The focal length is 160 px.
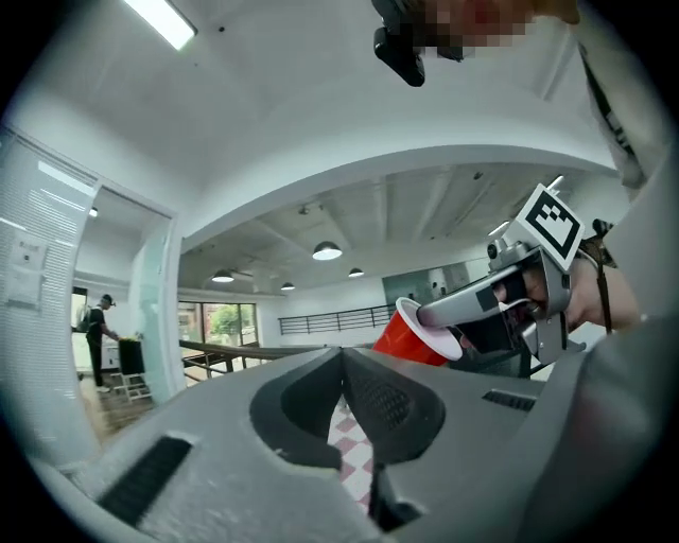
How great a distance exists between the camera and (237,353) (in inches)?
41.15

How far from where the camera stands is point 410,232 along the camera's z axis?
5.92 meters

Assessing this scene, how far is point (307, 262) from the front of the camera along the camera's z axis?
6.98 metres

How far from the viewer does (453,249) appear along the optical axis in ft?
20.18

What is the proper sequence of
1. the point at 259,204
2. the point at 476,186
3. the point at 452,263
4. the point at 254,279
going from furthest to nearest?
the point at 452,263 > the point at 254,279 > the point at 476,186 > the point at 259,204

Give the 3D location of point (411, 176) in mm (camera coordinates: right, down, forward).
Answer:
(1557, -2035, 3083)

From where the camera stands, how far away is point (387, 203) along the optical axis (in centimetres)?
401.3

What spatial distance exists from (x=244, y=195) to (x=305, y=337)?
23.164 feet

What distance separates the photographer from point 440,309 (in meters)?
0.14

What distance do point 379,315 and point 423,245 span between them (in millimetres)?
3604

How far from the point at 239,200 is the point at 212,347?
134.3cm

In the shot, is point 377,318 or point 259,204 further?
point 377,318

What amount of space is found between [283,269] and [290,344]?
3.59 m

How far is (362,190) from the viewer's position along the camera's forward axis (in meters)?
3.39

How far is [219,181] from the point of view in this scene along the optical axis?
148.3cm

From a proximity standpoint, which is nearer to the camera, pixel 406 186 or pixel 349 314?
pixel 406 186

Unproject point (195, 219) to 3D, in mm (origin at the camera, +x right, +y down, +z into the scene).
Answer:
(-1672, -584, 1455)

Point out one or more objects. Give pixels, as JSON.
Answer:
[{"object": "red cup", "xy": [408, 338]}]
